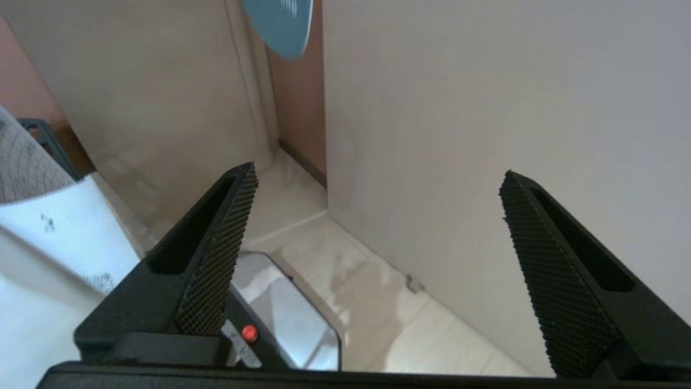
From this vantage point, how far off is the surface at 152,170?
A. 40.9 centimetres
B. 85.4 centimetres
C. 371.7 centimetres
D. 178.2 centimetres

B

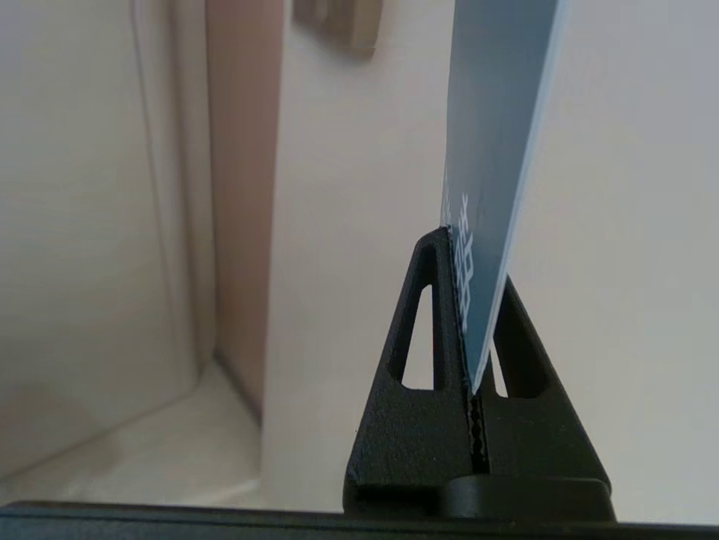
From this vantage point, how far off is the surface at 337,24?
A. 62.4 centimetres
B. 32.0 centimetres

B

